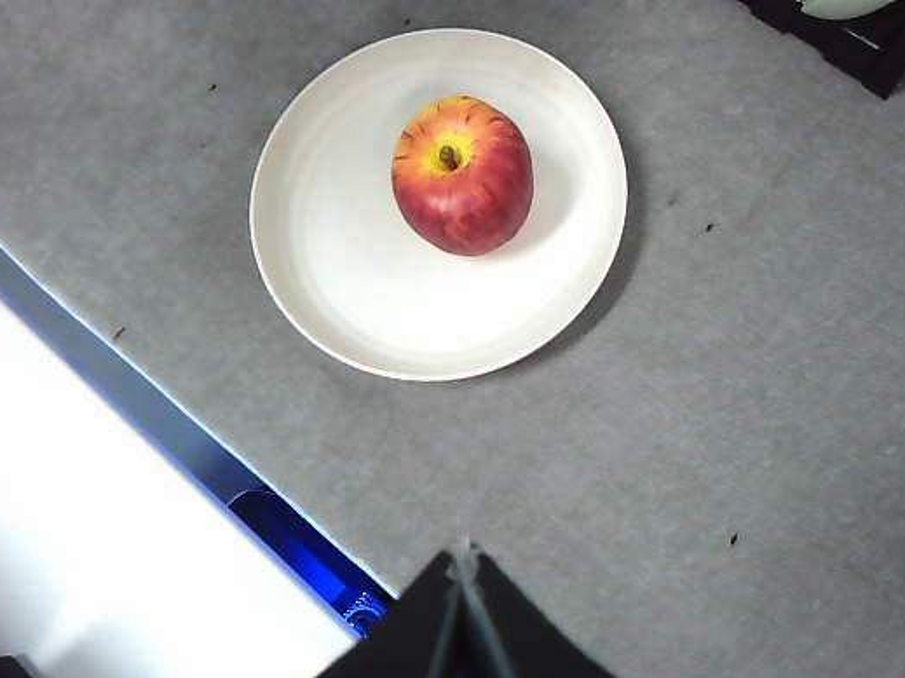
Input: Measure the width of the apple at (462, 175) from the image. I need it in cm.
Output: 7.2 cm
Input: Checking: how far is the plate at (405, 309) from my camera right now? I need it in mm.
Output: 424 mm
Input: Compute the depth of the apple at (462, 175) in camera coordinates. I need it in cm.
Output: 37.3 cm
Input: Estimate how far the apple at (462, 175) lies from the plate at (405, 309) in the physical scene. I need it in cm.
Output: 8.2 cm
